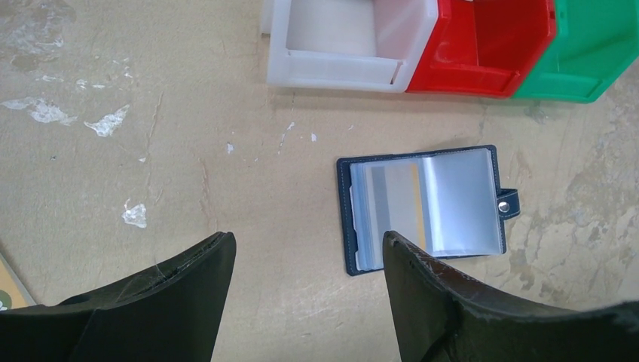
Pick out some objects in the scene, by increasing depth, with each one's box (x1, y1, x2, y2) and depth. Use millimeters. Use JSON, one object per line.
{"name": "open card holder wallet", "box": [337, 145, 520, 276], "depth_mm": 298}
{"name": "white plastic bin", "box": [261, 0, 439, 93], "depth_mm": 303}
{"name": "green plastic bin", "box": [514, 0, 639, 103], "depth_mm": 333}
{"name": "red plastic bin", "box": [407, 0, 556, 98], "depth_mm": 343}

